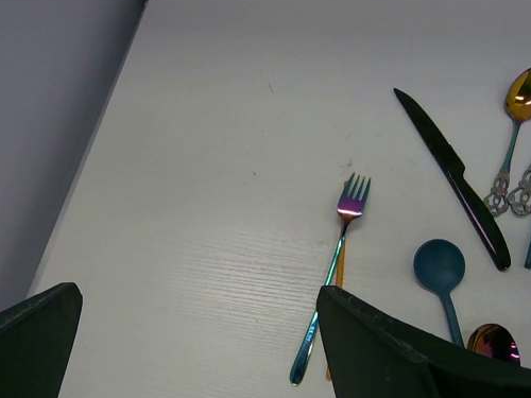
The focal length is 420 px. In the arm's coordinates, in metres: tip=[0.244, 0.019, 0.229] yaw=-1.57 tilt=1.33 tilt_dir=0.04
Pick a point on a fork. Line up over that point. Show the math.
Fork: at (353, 196)
Going straight down, the gripper lands at: (249, 377)
Gap right in the picture: about 0.104 m
Gap up in the picture: about 0.161 m
Picture right, in the arm's axes = (cos(yaw), sin(yaw)) = (cos(-1.57), sin(-1.57)) = (0.001, -1.000)
Picture up, in the arm's axes = (-sin(yaw), cos(yaw)) = (1.000, 0.001)
Move = gap right * picture right + gap up * picture up = 0.104 * (0.001, -1.000) + 0.161 * (1.000, 0.001) = (0.161, -0.104) m
New position = tip + move = (0.244, 0.019) + (0.161, -0.104) = (0.405, -0.085) m
Distance to move = sqrt(0.161^2 + (-0.104)^2) = 0.192 m
Lined up before the move (within 0.02 m)? 0.192 >= 0.02, so no
